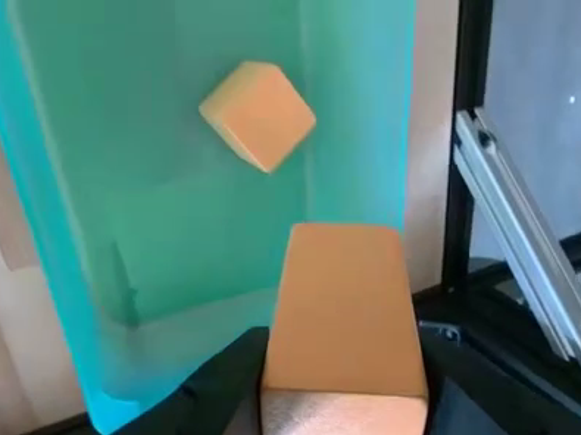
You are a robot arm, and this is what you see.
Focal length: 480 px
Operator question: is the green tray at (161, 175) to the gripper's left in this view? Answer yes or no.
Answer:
yes
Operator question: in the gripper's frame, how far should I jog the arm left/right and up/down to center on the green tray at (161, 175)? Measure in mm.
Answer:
Shift 69 mm left and 23 mm up.
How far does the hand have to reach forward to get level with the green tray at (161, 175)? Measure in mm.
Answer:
The green tray at (161, 175) is 112 mm ahead.
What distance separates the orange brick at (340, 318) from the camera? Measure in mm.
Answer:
I'd say 96 mm.
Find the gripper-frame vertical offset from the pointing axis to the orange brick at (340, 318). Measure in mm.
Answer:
Go 13 mm up.
